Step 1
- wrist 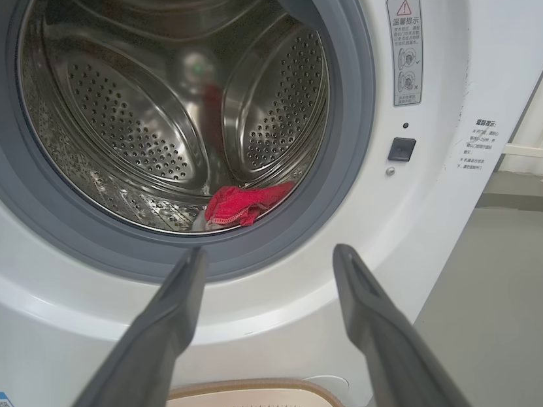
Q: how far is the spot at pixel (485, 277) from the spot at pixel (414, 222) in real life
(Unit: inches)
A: 35.1
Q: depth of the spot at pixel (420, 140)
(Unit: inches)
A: 11.1
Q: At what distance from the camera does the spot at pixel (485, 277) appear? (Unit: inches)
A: 39.2
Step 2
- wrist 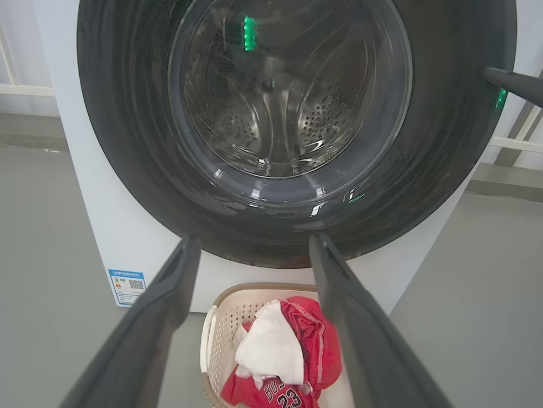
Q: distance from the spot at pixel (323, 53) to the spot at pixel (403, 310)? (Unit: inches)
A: 25.8
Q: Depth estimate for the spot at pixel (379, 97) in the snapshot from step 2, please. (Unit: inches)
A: 15.6
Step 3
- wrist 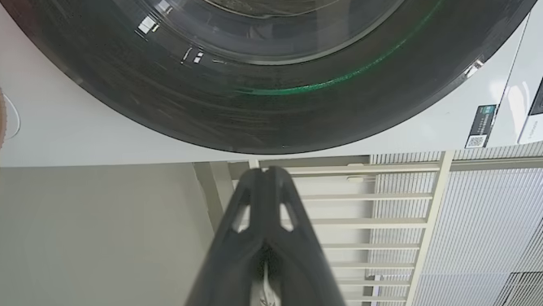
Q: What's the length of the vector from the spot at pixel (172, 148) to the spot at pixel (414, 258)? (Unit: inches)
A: 63.1
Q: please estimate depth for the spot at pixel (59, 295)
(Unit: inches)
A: 33.0
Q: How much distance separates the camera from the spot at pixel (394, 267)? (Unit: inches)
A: 73.0
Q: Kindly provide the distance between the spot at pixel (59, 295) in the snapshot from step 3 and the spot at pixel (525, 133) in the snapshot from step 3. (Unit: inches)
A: 35.4
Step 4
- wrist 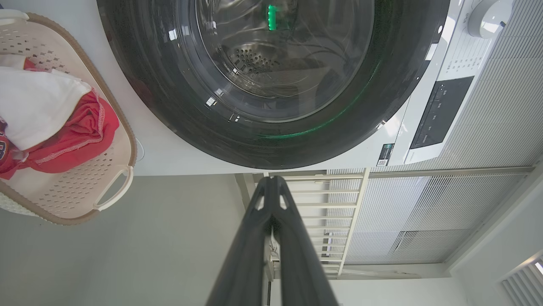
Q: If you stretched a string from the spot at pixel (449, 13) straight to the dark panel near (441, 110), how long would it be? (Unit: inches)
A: 6.4
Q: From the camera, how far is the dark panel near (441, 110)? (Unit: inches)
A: 14.8
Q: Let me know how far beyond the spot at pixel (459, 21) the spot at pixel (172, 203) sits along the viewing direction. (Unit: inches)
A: 23.2
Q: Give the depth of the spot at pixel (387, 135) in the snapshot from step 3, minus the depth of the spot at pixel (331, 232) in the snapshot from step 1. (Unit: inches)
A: 5.2
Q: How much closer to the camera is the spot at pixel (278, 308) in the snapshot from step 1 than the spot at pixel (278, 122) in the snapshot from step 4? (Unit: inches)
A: 2.4
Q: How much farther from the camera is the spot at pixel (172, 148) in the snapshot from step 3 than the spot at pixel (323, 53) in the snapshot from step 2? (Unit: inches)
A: 4.3
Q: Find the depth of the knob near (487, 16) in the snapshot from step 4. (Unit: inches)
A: 11.7
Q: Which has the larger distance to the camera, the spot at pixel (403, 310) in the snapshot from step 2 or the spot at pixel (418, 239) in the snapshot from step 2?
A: spot at pixel (403, 310) in the snapshot from step 2
